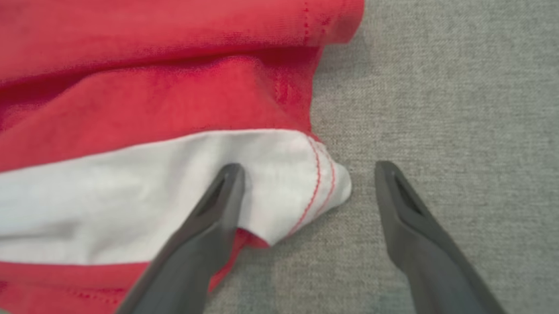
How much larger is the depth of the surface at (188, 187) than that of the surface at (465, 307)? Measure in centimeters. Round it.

4 centimeters

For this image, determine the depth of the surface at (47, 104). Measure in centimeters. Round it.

10 centimeters

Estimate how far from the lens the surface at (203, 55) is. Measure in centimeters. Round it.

11 centimeters

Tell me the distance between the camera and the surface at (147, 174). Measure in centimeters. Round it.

10 centimeters

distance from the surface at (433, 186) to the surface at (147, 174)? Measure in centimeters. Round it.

9 centimeters

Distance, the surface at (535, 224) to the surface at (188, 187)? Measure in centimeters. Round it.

11 centimeters

